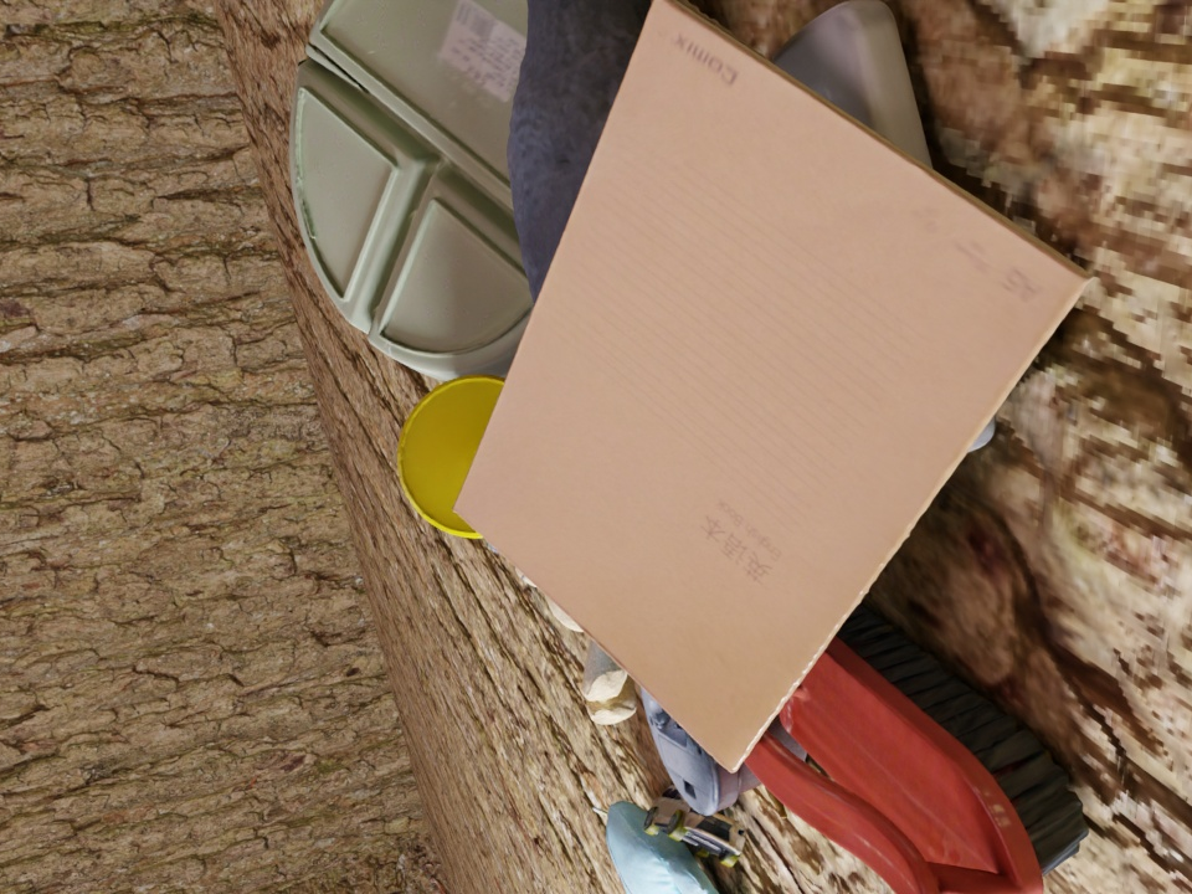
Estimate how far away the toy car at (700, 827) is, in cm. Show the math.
Endpoints: (651, 807), (742, 853)
Physical span: about 5.9 cm
Span in pixels = sqrt((742 - 651)^2 + (853 - 807)^2) = 102 px
Focal length: about 1140 px
Depth = focal length * physical span / span in pixels = 1140 * 5.9 / 102 = 65.9 cm
